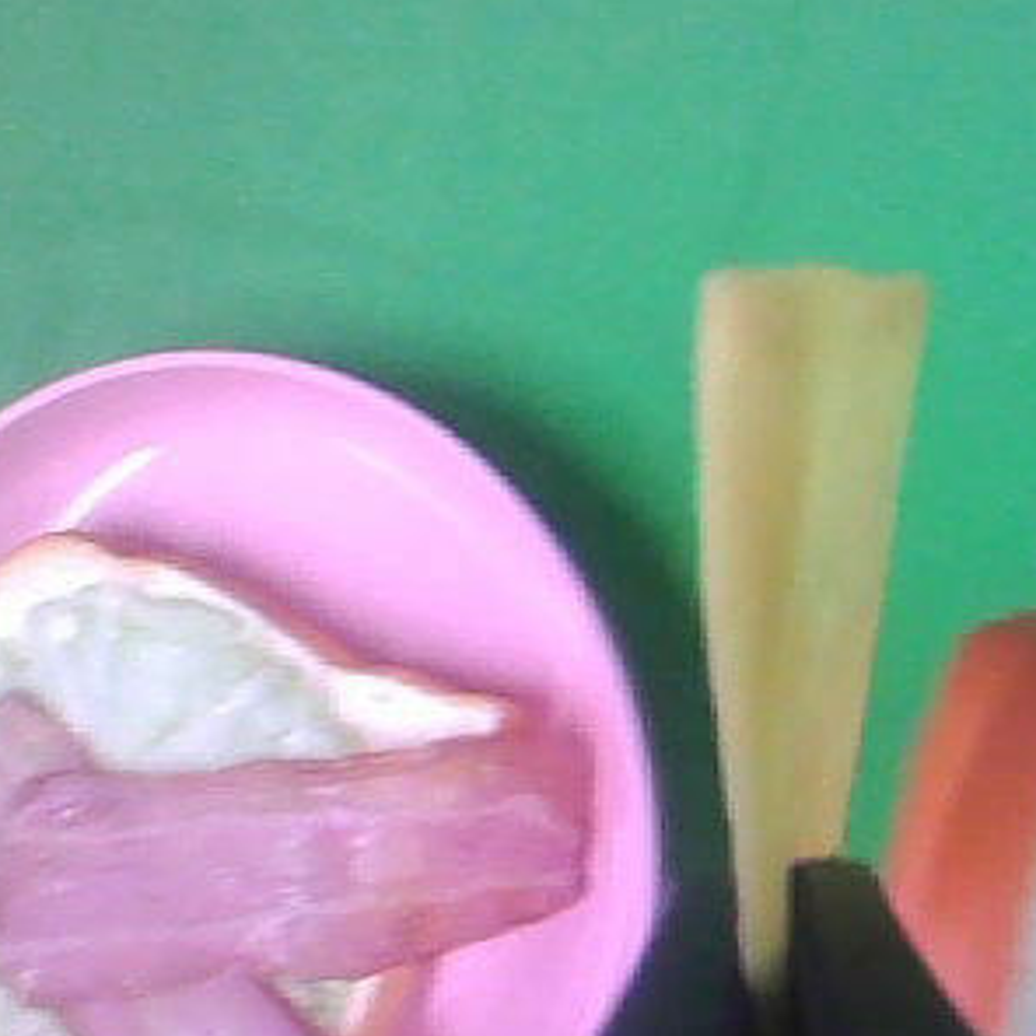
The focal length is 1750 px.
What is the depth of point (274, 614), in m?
0.39
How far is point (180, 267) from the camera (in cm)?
41.9
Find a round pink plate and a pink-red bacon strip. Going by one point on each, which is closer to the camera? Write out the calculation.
Round pink plate: at (267, 467), depth ≈ 39.9 cm
Pink-red bacon strip: at (383, 859), depth ≈ 35.7 cm
Compare the depths: 35.7 < 39.9
Closer to the camera: pink-red bacon strip
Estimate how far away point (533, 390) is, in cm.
39.3
